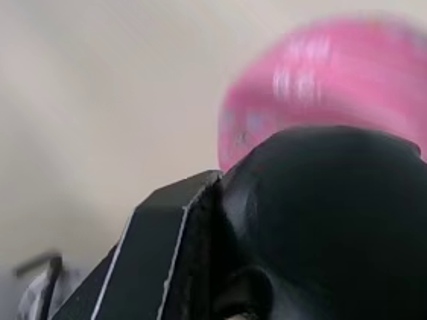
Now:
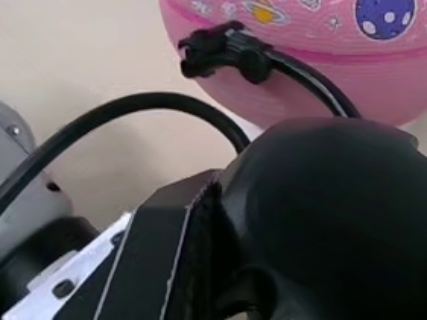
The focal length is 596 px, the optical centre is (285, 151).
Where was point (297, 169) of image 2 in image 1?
on the gripper
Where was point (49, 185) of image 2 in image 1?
out of view
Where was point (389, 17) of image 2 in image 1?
hidden
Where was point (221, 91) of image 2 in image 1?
hidden
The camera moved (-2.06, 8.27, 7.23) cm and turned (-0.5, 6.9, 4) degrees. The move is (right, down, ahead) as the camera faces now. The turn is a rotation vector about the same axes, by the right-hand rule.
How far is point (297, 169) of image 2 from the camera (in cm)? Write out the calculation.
Same point in image 1: it moves with the camera, so can't triangulate
Depth ~ 8.5 cm
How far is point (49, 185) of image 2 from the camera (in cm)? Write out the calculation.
Same point in image 1: out of view, so can't triangulate
Depth ~ 23.1 cm
